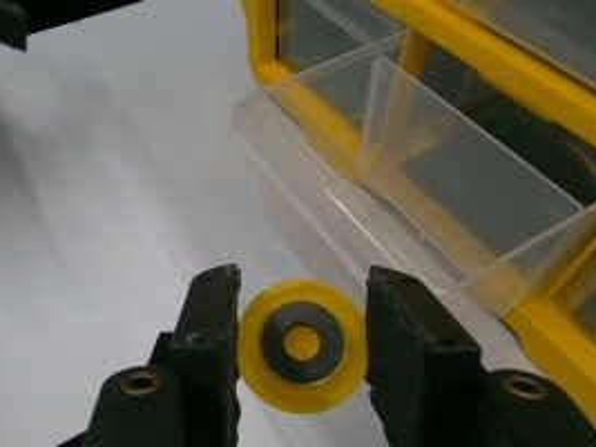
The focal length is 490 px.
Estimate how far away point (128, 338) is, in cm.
25.8
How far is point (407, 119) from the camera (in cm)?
22.8
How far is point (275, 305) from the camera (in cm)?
8.8
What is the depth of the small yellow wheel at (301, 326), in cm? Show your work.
True span ~ 2.3 cm
Edges: (301, 280), (301, 412)
Span in the image = 412 - 280 = 132 px
Distance = focal length * true span / span in the image = 490 * 2.3 / 132 = 8.5 cm
